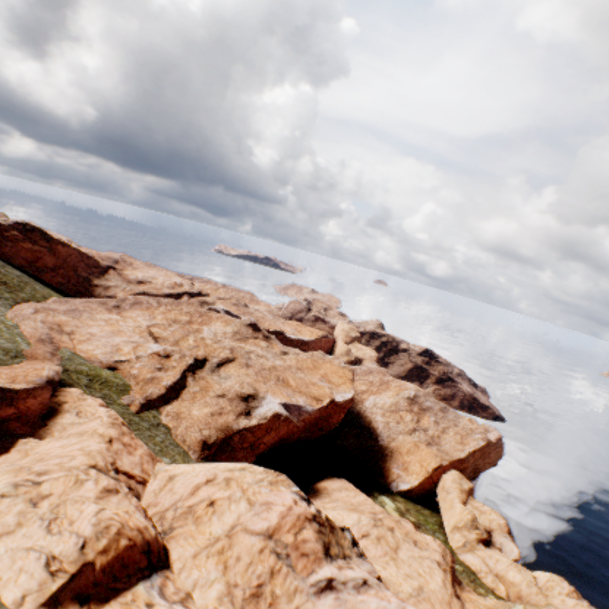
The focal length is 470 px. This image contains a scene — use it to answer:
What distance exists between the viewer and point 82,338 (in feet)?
154

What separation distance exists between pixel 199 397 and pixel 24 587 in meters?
28.0

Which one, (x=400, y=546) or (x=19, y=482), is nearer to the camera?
(x=19, y=482)

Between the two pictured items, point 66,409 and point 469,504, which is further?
point 469,504

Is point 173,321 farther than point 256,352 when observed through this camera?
Yes

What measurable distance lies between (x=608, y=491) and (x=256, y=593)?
79.0 m

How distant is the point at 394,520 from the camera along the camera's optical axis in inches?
1442

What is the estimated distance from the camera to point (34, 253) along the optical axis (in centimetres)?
6724

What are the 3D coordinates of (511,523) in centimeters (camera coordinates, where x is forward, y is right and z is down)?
(5675, 2605, 2791)

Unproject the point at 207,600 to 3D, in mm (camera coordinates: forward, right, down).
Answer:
(19556, -4397, 13456)

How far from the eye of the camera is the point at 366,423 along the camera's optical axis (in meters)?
65.1

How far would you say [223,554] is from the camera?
22.0 metres

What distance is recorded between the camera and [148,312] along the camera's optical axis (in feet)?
212

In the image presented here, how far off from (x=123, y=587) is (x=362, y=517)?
2139 centimetres

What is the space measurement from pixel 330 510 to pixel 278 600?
52.4 feet

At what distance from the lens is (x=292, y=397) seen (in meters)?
46.2

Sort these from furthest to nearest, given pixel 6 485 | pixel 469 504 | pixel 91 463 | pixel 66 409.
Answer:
pixel 469 504, pixel 66 409, pixel 91 463, pixel 6 485

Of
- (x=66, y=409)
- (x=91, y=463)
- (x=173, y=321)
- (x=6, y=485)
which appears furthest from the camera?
(x=173, y=321)

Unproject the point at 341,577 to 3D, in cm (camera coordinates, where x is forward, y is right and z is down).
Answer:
(2200, 186, 1377)

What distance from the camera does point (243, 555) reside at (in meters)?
22.0

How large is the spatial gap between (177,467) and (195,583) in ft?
30.0

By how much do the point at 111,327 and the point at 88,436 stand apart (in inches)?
1073

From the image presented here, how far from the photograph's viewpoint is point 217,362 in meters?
50.2
